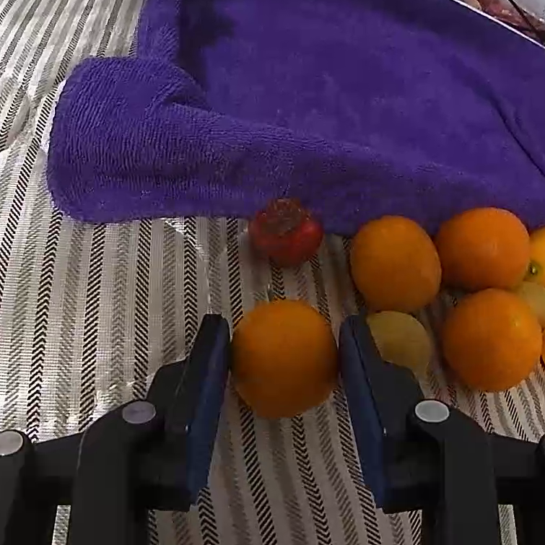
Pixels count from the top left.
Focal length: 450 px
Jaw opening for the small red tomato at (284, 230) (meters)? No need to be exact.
0.02 meters
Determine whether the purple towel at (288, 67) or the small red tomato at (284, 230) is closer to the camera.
the small red tomato
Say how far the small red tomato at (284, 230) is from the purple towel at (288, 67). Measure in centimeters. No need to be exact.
11 centimeters
